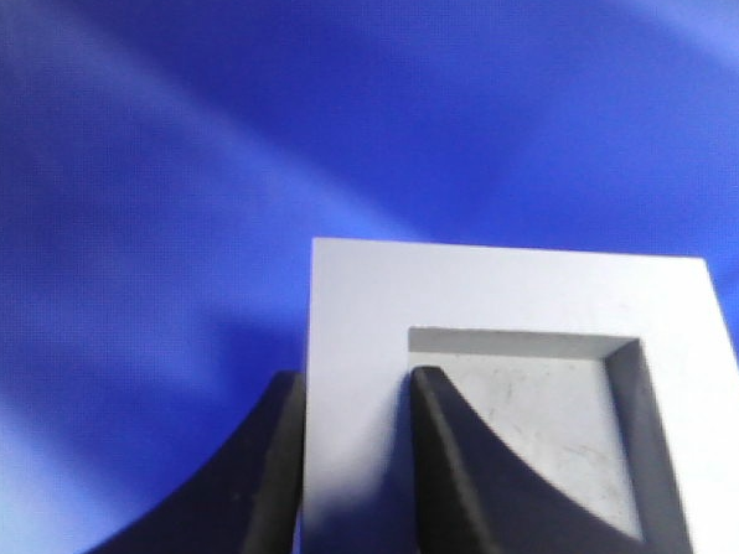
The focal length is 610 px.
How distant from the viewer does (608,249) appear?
282 mm

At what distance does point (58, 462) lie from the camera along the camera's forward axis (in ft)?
0.749

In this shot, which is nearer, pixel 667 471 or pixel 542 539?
pixel 542 539

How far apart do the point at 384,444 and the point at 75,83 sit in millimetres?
292

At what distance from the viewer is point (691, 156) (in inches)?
10.05

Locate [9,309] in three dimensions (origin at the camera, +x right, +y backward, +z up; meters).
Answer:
(-0.149, -0.253, -0.013)

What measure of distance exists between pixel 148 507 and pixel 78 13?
0.274 meters

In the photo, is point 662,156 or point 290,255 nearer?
point 662,156

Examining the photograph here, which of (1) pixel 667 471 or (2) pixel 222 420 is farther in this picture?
(2) pixel 222 420

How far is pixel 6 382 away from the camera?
0.782 feet

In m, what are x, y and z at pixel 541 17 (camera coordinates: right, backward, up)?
(0.065, -0.232, 0.098)

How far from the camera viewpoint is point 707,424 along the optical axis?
5.00 inches

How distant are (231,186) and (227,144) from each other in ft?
0.092

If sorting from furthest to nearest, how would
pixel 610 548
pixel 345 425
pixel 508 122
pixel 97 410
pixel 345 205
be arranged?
pixel 345 205 → pixel 508 122 → pixel 97 410 → pixel 345 425 → pixel 610 548

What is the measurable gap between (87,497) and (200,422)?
0.153 feet

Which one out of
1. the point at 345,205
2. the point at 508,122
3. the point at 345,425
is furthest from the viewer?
the point at 345,205

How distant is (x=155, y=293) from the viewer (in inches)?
10.65

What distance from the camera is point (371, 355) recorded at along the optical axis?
0.401ft

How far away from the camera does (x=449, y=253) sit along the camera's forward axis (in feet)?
0.447

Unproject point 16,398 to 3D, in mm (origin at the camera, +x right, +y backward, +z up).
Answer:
(-135, -236, -47)

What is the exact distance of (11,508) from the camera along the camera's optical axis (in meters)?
0.218

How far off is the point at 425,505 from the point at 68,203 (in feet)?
0.813

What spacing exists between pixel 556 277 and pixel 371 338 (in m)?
0.045
